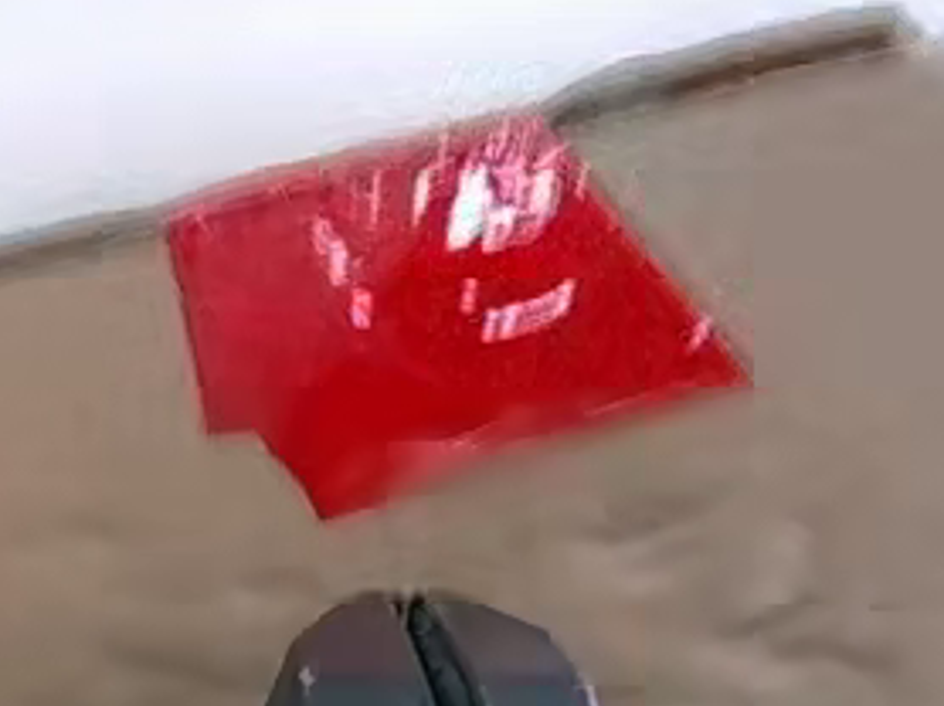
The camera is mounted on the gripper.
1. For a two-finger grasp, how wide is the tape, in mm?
about 47 millimetres
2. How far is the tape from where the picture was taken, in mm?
about 127 millimetres
